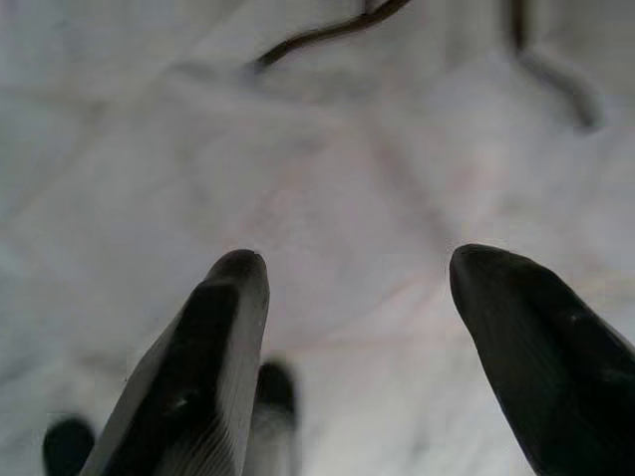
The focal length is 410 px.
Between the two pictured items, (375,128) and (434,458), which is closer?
(434,458)

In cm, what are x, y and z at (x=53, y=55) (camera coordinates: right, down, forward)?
(-55.1, -38.1, 83.0)

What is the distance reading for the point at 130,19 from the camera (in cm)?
84.4

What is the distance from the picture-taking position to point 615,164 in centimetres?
81.8

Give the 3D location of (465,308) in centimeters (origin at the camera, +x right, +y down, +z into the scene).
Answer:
(3.4, 1.6, 9.3)

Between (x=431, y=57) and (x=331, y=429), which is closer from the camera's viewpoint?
(x=331, y=429)

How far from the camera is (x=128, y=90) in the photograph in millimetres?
817

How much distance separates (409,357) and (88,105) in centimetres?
79.1

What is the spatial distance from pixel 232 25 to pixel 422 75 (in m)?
0.413

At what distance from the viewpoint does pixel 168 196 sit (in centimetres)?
77.9

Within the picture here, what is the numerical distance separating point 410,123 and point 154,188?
0.527 m

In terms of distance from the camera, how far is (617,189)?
2.663 feet

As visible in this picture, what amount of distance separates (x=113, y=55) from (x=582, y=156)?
0.995 metres

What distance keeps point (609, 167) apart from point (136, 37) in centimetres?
101.9

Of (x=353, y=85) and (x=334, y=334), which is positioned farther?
(x=353, y=85)

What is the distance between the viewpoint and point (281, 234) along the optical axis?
0.737 m

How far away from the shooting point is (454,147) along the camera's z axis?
813 millimetres

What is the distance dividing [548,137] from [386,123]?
340 millimetres

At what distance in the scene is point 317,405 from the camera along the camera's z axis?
64.6 centimetres

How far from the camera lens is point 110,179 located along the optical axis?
790 mm

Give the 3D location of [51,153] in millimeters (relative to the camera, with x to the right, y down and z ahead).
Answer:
(-534, -169, 800)
